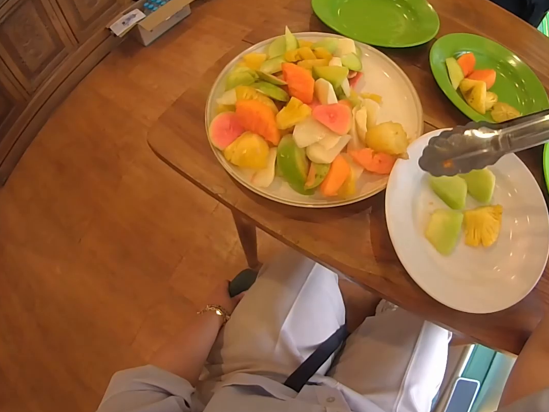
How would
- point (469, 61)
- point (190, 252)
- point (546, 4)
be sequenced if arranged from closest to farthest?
point (469, 61)
point (546, 4)
point (190, 252)

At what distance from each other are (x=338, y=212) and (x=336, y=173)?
50mm

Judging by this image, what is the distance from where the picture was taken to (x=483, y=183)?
0.978 ft

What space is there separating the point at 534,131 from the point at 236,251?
99.2 cm

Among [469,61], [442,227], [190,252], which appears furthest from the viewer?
[190,252]

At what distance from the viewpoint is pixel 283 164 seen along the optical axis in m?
0.318

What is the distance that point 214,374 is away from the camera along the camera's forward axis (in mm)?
429

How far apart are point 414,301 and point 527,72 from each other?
412mm

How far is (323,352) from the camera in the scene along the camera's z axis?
0.456 meters

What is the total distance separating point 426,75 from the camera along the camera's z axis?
0.397 m

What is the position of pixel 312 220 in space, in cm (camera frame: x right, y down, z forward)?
(3.9, 1.5, 32.5)

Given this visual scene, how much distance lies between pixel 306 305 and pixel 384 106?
32.9 cm

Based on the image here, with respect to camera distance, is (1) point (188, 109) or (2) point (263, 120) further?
(1) point (188, 109)

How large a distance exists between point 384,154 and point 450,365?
2.410 feet

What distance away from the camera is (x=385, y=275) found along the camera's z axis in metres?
0.301

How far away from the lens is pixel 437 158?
0.250 meters

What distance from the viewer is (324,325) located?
0.494m

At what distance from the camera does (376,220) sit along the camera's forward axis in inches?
12.83

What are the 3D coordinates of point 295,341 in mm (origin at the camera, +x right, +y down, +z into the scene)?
(25, 208, 452)

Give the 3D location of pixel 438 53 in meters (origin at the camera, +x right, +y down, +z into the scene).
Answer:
(0.236, -0.226, 0.380)

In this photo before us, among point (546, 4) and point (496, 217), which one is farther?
point (546, 4)

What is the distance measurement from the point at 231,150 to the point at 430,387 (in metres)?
0.497
